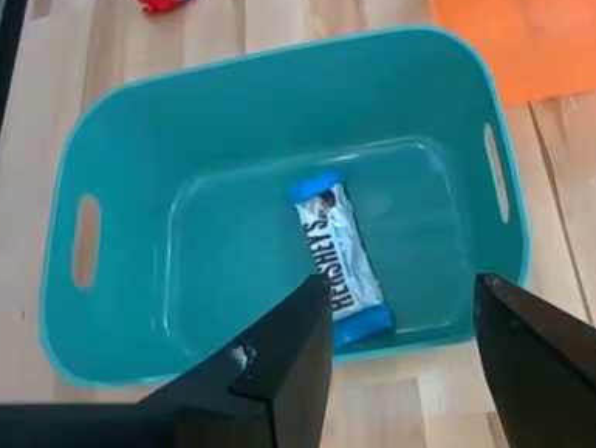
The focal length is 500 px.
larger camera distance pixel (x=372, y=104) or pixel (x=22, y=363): Pixel (x=22, y=363)
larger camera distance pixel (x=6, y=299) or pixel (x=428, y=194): Pixel (x=6, y=299)
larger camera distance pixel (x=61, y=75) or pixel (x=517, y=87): Pixel (x=61, y=75)
